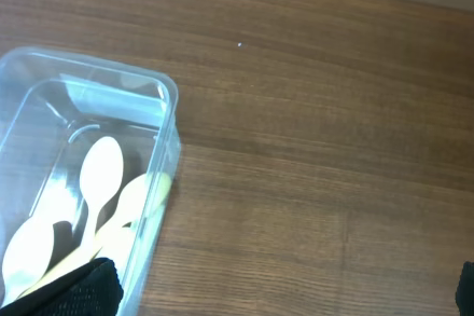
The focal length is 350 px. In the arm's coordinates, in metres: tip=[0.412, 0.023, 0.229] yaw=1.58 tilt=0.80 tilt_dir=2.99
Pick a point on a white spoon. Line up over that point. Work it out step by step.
White spoon: pixel (102, 164)
Where the gripper would land: (245, 279)
Gap right in the image ≈ -0.133 m
Gap up in the image ≈ 0.096 m
Image right, in the arm's axes = (cos(yaw), sin(yaw)) = (cos(1.58), sin(1.58)) = (-0.009, 1.000)
Image up, in the arm's axes = (-sin(yaw), cos(yaw)) = (-1.000, -0.009)
Move = gap right × image right + gap up × image up = -0.133 × (-0.009, 1.000) + 0.096 × (-1.000, -0.009) = (-0.095, -0.134) m
Target = tip + move = (0.412, 0.023) + (-0.095, -0.134) = (0.317, -0.111) m
Length of the move = √((-0.095)² + (-0.134)²) = 0.164 m
Lined up to begin with (within 0.02 m)? 0.164 ≥ 0.02, so no
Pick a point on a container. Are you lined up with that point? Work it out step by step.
Container: pixel (73, 97)
Where the gripper would land: (245, 279)
Gap right in the image ≈ -0.162 m
Gap up in the image ≈ 0.150 m
Image right, in the arm's axes = (cos(yaw), sin(yaw)) = (cos(1.58), sin(1.58)) = (-0.009, 1.000)
Image up, in the arm's axes = (-sin(yaw), cos(yaw)) = (-1.000, -0.009)
Move = gap right × image right + gap up × image up = -0.162 × (-0.009, 1.000) + 0.150 × (-1.000, -0.009) = (-0.149, -0.163) m
Target = tip + move = (0.412, 0.023) + (-0.149, -0.163) = (0.263, -0.140) m
Length of the move = √((-0.149)² + (-0.163)²) = 0.221 m
Lined up (within 0.02 m)? 0.221 ≥ 0.02, so no
